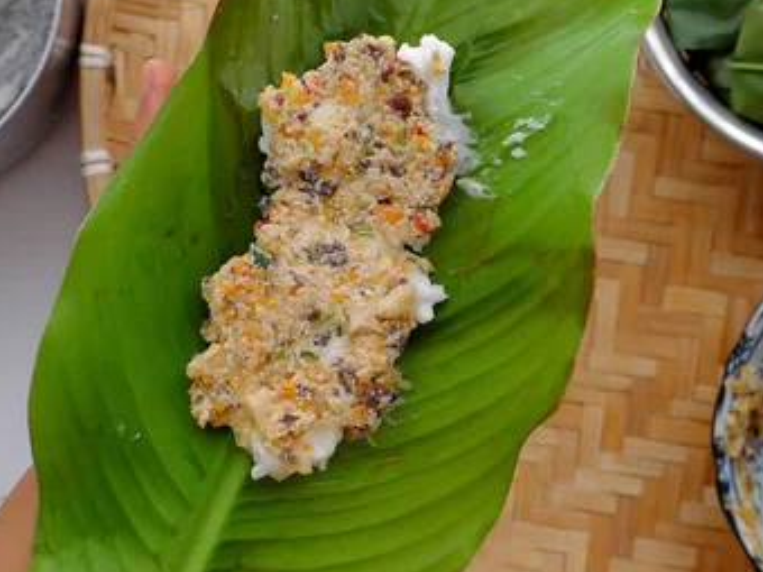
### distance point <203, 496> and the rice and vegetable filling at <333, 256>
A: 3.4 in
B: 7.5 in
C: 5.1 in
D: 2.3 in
A

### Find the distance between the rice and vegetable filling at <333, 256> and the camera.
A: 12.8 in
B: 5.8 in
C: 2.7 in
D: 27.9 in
D

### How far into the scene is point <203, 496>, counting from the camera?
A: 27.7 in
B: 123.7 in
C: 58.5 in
A

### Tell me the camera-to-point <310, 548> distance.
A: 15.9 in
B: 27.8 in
B

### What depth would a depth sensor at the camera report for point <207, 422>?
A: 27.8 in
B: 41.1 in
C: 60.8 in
A

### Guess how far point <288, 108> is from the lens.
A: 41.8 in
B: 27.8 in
B

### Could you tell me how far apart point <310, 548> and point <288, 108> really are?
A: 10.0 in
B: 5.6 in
B

